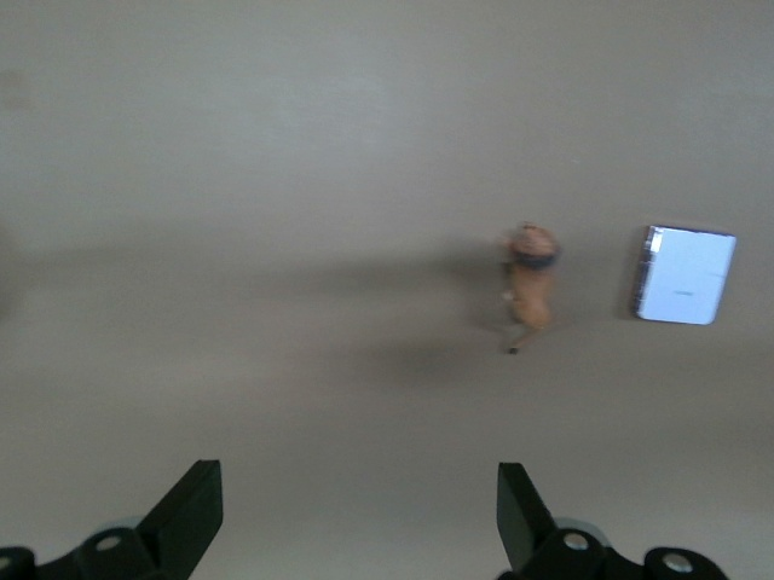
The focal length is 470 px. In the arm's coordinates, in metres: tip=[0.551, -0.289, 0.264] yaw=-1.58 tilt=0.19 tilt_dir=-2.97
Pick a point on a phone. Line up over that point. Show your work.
Phone: at (683, 262)
Where the gripper would land: (368, 284)
Offset right in the image ≈ 0.289 m
Offset up in the image ≈ 0.013 m
Image right, in the arm's axes = (cos(yaw), sin(yaw)) = (cos(-1.58), sin(-1.58)) = (-0.009, -1.000)
Image up, in the arm's axes = (-sin(yaw), cos(yaw)) = (1.000, -0.009)
Move = offset right · image right + offset up · image up = 0.289 · (-0.009, -1.000) + 0.013 · (1.000, -0.009) = (0.010, -0.289) m
Goal = tip + move = (0.551, -0.289) + (0.010, -0.289) = (0.561, -0.578) m
Length of the move = √(0.010² + (-0.289)²) = 0.289 m
Already lined up (within 0.02 m)? 0.289 ≥ 0.02, so no
